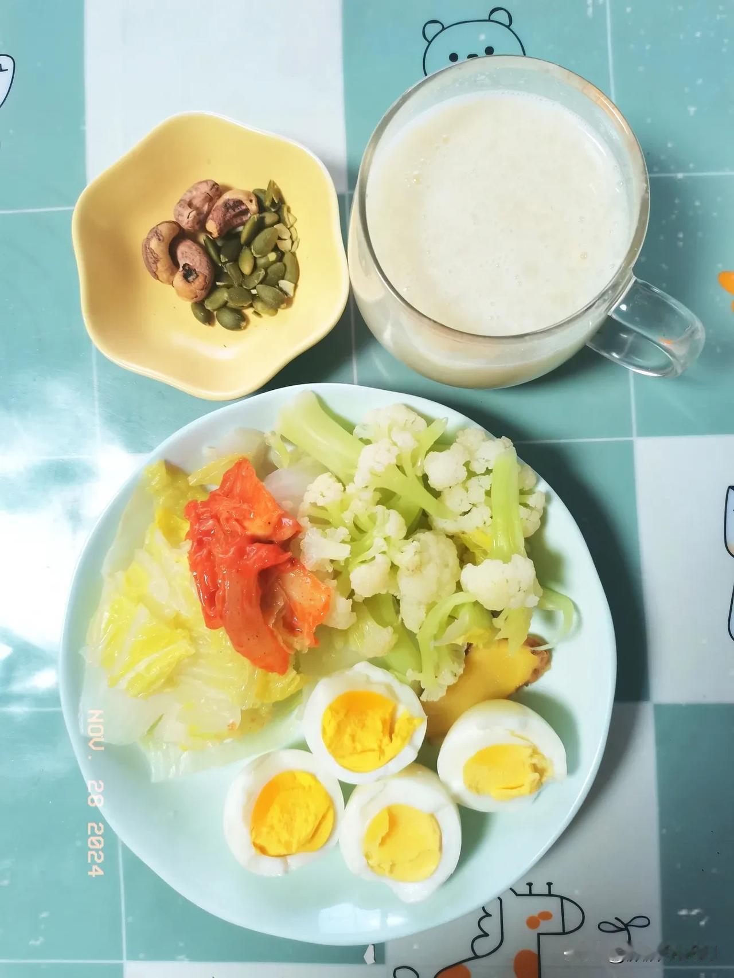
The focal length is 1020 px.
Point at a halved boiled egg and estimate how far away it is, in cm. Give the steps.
Location: (402, 832)
Opposite edges: (390, 778), (418, 900)
Size in the image = sqrt((418 - 390)^2 + (900 - 778)^2) = 125 px
Actual size: about 4.6 cm
Depth = focal length * actual size / size in the image = 1020 * 4.6 / 125 = 37.5 cm
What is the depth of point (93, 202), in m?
0.391
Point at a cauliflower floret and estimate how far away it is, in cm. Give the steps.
Location: (425, 574)
Opposite edges: (408, 627), (437, 532)
Size in the image = sqrt((437 - 408)^2 + (627 - 532)^2) = 99 px
Actual size: about 3.5 cm
Depth = focal length * actual size / size in the image = 1020 * 3.5 / 99 = 36.1 cm
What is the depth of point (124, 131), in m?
0.423
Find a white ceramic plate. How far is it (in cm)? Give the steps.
Location: (327, 881)
Opposite edges: (88, 779), (613, 693)
Size in the image = sqrt((613 - 88)^2 + (779 - 693)^2) = 532 px
Actual size: about 19.7 cm
Depth = focal length * actual size / size in the image = 1020 * 19.7 / 532 = 37.8 cm
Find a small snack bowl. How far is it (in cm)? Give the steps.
Location: (156, 306)
Opposite edges: (173, 386), (234, 122)
Size in the image = sqrt((234 - 173)^2 + (386 - 122)^2) = 271 px
Actual size: about 10.6 cm
Depth = focal length * actual size / size in the image = 1020 * 10.6 / 271 = 39.9 cm
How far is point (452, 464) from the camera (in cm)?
36.0
